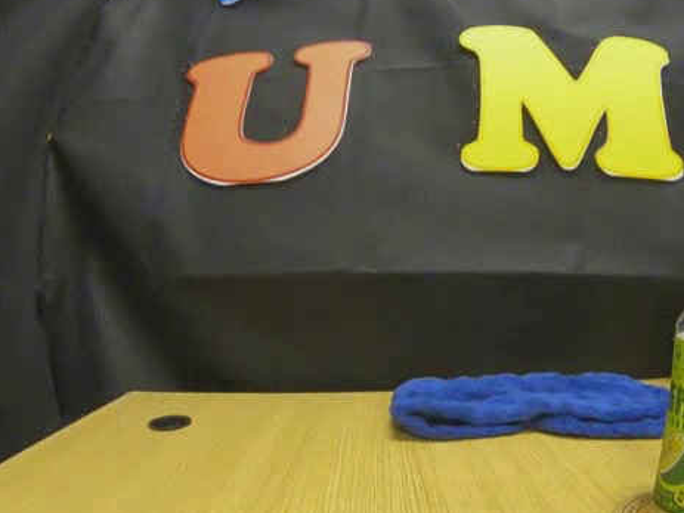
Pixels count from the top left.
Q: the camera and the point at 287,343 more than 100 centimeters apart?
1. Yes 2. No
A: 2.
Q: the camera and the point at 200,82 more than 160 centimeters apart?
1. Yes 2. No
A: 2.
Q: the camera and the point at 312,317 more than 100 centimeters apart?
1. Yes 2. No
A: 2.
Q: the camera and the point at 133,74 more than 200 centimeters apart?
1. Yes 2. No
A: 2.
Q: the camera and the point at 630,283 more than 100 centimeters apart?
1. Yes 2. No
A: 2.
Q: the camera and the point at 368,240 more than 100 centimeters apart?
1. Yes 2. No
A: 2.
